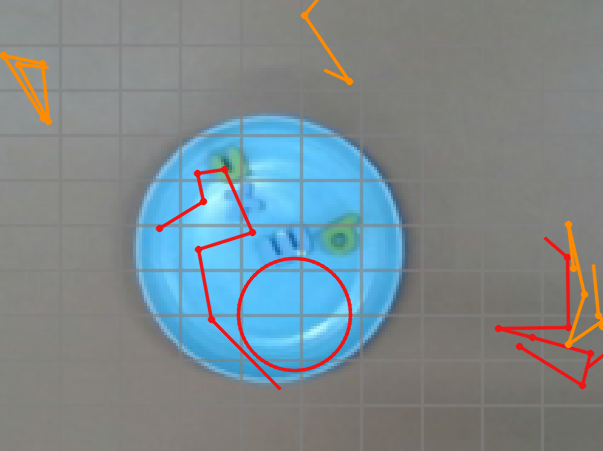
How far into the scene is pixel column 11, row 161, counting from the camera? 63.1 centimetres
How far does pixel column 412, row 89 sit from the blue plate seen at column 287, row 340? 21.3 centimetres
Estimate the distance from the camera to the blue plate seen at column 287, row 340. 63.2 centimetres
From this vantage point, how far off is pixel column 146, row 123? 63.0 centimetres
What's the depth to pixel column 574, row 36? 62.7 centimetres
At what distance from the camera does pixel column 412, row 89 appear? 62.9 centimetres
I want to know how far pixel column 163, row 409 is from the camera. 64.6 centimetres
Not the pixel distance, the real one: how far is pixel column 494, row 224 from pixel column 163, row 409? 29.9 centimetres
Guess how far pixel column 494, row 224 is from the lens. 63.7 centimetres
